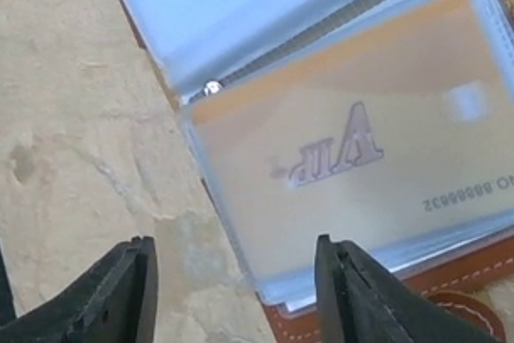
- width of the gold card @ 366,144? No need to be exact. Write numbers in words.
- Five centimetres.
- I'd like the real length of the gold card @ 366,144, please. No need to be exact. Write numbers in words.
- Nine centimetres.
- How far into the scene is the card holder @ 369,95, counting from the camera? No need to be exact. Write numbers in words.
- Nineteen centimetres.
